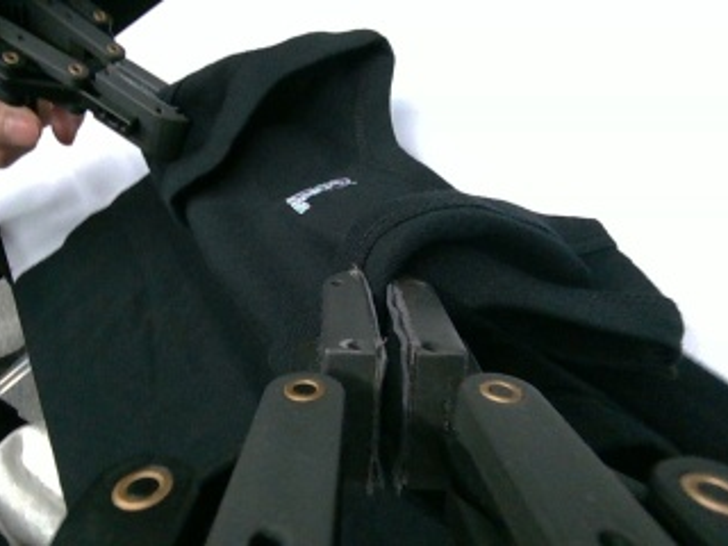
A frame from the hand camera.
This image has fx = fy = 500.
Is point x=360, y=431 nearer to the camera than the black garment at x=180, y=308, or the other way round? Point x=360, y=431.
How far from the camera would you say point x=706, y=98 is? 208 mm.
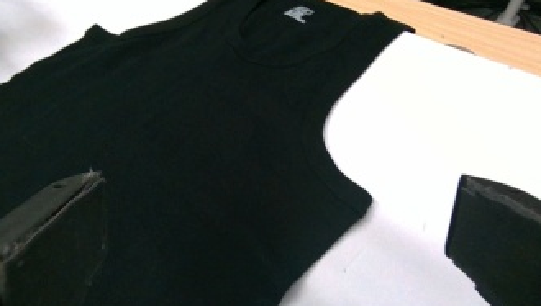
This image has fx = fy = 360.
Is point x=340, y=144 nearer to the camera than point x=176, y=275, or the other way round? Point x=176, y=275.
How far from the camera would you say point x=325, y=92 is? 314 mm.
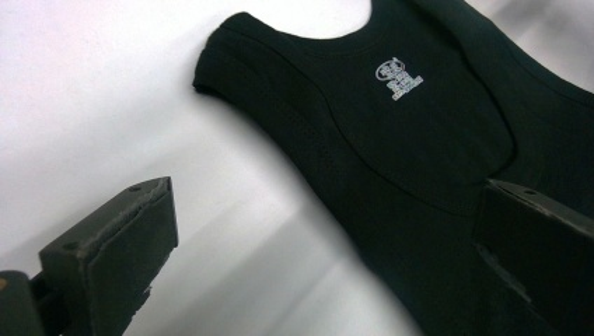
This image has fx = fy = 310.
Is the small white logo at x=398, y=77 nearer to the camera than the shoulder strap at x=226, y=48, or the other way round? The shoulder strap.
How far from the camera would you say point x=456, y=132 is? 178 mm.
